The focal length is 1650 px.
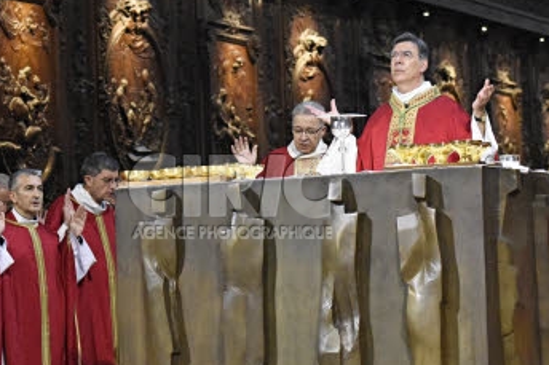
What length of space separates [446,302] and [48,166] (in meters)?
6.60

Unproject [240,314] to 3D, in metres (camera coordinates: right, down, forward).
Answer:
(-0.14, 0.55, 6.82)

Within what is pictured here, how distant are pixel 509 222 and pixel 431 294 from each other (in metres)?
0.45

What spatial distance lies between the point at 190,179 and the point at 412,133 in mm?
1346

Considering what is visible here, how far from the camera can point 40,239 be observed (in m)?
9.34

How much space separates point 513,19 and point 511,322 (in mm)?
14121

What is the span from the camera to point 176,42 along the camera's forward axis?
570 inches

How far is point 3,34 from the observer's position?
12381mm

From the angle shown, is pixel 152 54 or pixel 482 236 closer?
pixel 482 236

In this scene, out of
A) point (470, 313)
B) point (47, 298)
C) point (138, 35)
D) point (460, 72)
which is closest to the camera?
point (470, 313)

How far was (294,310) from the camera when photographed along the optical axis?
22.3 feet

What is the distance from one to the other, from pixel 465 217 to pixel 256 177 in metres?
1.00

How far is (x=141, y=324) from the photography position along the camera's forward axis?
7.04m

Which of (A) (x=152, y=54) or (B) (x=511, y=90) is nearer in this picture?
(A) (x=152, y=54)

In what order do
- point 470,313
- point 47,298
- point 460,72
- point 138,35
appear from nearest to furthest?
point 470,313 < point 47,298 < point 138,35 < point 460,72

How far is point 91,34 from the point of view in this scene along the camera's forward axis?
13366 mm

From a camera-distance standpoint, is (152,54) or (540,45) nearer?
(152,54)

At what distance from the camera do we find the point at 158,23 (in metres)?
14.2

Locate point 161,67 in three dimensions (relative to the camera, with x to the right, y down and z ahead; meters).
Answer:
(-0.97, -0.99, 14.18)

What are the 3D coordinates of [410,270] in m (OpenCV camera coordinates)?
(0.54, 0.35, 6.54)

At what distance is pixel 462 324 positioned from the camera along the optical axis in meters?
6.49

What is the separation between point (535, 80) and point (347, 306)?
16.0 m

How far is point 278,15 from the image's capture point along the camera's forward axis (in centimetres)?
1616
